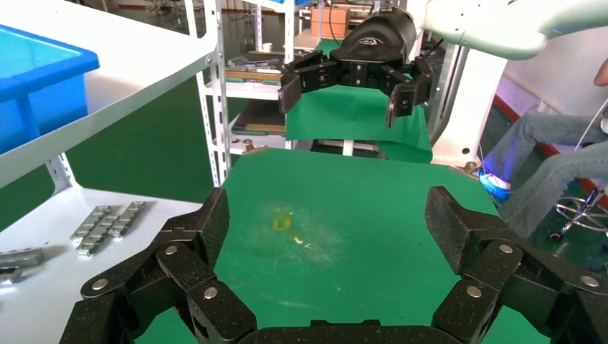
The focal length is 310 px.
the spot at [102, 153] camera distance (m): 2.30
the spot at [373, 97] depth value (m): 1.28
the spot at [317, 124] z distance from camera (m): 1.36
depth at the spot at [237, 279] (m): 0.50
